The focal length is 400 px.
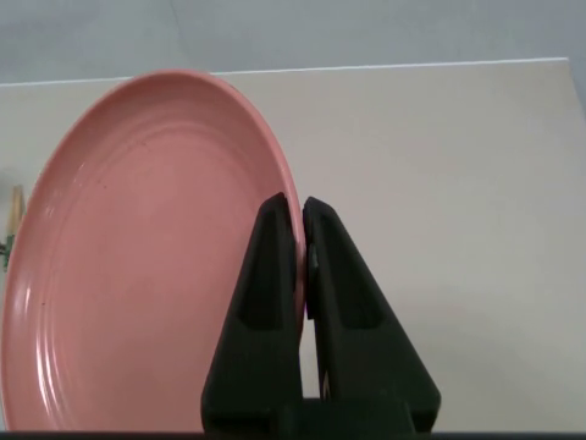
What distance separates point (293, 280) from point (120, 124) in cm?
11.4

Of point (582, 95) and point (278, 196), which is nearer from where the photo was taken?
point (278, 196)

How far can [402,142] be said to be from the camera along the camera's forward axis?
509 mm

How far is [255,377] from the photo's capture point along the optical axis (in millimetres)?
69

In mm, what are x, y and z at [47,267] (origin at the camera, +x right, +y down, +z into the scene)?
(-115, 22, 177)

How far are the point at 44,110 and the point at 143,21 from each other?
0.937 feet

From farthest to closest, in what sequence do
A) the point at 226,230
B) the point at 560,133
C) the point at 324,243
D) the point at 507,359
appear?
the point at 560,133
the point at 507,359
the point at 226,230
the point at 324,243

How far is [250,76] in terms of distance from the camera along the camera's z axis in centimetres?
71.9

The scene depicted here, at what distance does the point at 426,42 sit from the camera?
2.040 ft

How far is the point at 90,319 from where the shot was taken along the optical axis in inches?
6.57

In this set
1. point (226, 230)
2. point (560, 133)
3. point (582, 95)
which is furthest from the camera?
point (582, 95)

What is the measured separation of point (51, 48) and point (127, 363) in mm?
950

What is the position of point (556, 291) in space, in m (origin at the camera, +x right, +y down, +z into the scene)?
(0.213, 0.058, 0.336)

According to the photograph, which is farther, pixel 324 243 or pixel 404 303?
pixel 404 303

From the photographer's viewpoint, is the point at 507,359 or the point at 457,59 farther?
the point at 457,59

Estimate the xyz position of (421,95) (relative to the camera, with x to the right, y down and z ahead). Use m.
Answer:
(0.180, -0.176, 0.576)

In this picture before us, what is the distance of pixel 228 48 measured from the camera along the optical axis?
72.8cm

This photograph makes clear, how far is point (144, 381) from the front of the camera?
148 mm

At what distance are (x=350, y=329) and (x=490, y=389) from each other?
265 mm

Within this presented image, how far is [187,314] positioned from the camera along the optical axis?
0.478ft

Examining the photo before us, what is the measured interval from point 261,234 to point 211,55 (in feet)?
2.413

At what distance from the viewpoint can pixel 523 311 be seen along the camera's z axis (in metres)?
0.329

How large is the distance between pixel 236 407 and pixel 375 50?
0.679 m
